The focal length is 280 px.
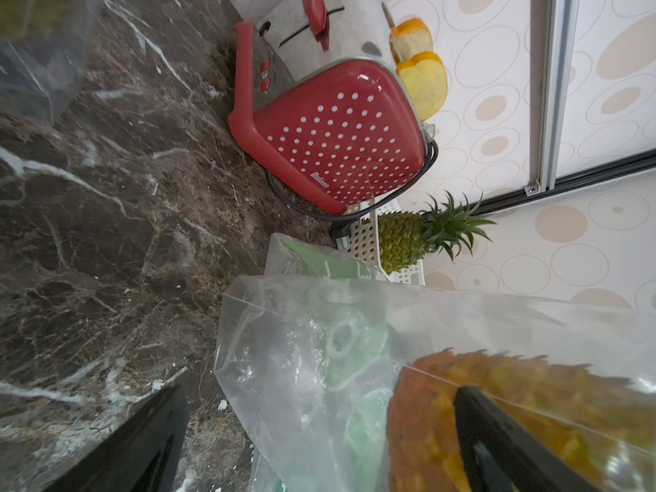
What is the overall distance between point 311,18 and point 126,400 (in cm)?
34.2

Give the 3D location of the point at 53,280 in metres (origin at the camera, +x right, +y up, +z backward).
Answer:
(-0.166, -0.020, -0.160)

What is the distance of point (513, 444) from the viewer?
0.228 ft

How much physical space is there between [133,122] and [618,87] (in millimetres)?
836

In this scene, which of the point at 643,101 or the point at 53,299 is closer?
the point at 53,299

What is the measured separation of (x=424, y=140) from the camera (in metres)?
0.389

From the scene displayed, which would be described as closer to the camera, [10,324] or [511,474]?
[511,474]

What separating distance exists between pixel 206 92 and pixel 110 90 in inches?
4.45

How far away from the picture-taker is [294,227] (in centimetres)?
40.8

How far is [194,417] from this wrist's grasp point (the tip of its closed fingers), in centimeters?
17.6

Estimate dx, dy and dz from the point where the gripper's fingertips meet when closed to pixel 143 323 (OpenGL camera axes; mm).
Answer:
(-133, -3, -103)

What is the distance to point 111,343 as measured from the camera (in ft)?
0.585

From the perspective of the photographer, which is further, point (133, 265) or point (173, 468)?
point (133, 265)

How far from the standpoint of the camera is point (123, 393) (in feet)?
0.583

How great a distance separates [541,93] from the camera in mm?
575

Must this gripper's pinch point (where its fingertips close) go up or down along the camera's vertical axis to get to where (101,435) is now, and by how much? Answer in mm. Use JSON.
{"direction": "down", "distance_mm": 58}

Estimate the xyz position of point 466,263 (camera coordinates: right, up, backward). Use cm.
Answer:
(41.3, -5.0, -84.0)

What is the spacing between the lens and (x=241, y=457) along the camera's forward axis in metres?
0.244

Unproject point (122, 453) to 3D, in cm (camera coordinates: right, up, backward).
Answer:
(-5.0, -4.7, -6.5)

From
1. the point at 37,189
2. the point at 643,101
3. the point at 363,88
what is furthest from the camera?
the point at 643,101

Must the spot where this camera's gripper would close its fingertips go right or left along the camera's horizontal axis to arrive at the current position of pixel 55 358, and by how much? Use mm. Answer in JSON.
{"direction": "left", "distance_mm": 154}

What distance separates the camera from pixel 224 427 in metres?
0.236

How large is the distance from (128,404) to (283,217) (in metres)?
0.261

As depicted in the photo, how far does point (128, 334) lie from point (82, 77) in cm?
18.3

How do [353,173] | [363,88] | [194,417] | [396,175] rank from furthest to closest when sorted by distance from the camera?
[396,175] > [353,173] > [363,88] > [194,417]

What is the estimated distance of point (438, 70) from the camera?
34.2 centimetres

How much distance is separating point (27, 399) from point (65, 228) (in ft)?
0.305
